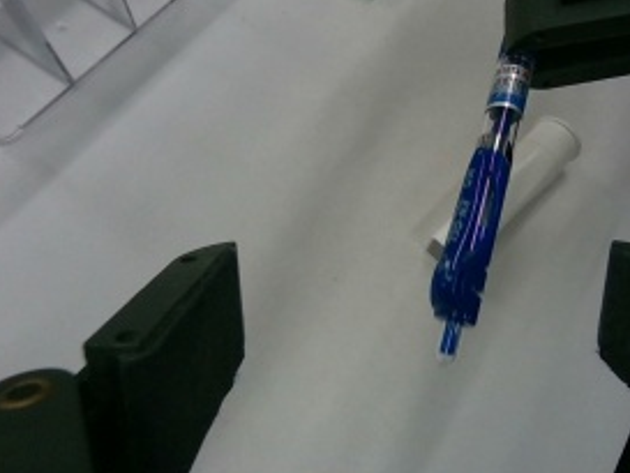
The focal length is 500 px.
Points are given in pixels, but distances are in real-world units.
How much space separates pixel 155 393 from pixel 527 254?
0.200m

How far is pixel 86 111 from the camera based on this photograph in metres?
0.248

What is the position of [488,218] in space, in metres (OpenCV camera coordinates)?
(0.047, -0.005, 0.132)

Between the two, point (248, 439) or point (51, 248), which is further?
point (51, 248)

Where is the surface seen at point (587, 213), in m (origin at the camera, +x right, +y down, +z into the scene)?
(0.137, -0.012, 0.237)

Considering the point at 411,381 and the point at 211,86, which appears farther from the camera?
the point at 211,86

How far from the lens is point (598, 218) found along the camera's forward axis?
0.236 meters

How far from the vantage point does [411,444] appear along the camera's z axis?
0.650ft

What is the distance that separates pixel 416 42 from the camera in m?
0.271

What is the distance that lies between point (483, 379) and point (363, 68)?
0.167 m

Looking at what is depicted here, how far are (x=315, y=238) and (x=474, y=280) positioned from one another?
0.360 feet

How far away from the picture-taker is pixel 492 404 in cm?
20.4

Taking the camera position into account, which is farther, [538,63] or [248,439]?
[248,439]

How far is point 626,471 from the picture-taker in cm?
19.9

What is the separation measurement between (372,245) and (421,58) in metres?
0.112

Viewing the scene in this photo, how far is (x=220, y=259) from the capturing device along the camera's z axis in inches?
3.64

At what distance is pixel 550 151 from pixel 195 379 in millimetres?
201

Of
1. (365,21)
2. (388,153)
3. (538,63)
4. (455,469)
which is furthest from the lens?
(365,21)

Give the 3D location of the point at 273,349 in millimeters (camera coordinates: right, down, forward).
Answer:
(-16, 47, 211)

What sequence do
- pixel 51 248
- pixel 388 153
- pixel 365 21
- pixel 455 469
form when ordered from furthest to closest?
pixel 365 21 → pixel 388 153 → pixel 51 248 → pixel 455 469

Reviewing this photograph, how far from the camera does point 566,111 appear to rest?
258 mm

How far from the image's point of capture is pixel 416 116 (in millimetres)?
254

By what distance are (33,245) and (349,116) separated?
151 millimetres
